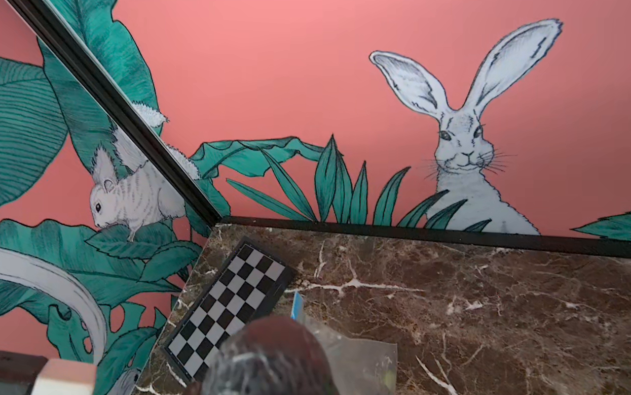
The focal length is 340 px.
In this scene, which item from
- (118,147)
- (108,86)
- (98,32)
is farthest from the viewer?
(118,147)

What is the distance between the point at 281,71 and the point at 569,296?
43.4 cm

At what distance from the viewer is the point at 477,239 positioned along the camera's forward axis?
553mm

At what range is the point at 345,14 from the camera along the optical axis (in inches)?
15.13

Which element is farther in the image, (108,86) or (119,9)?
(108,86)

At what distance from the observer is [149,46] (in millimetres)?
482

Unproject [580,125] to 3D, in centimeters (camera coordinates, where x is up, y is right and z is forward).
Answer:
(6.9, 26.8, 41.4)

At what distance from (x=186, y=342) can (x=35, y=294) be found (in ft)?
0.825

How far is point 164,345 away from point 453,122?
550 mm

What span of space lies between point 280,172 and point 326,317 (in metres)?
0.238

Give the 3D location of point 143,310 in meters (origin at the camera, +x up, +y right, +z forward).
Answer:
(-0.217, -0.352, 0.641)

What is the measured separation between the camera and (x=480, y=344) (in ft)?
1.513

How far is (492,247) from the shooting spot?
0.533m

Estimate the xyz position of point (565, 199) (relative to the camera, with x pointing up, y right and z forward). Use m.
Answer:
(-0.002, 0.300, 0.487)

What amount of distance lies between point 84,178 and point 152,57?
233 mm

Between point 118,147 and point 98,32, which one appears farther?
point 118,147

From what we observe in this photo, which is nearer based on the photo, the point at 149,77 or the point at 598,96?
the point at 598,96

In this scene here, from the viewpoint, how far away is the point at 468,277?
515mm

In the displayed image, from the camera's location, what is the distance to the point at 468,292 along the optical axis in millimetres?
504

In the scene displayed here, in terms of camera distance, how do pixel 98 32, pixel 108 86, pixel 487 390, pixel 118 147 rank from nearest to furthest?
1. pixel 487 390
2. pixel 98 32
3. pixel 108 86
4. pixel 118 147

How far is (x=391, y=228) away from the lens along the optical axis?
617 millimetres

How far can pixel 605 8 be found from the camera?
33.4cm

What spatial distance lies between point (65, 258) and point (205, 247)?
282mm
